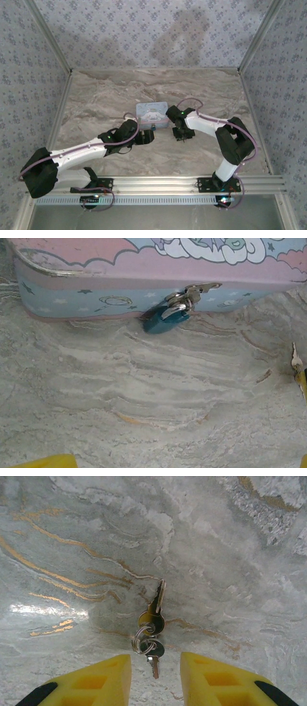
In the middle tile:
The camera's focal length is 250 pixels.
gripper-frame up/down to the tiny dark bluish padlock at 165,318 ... Up by 3.1 cm.
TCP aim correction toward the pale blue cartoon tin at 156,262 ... Left by 1.3 cm, up by 6.6 cm.
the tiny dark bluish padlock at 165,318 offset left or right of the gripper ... Left by 1.3 cm.
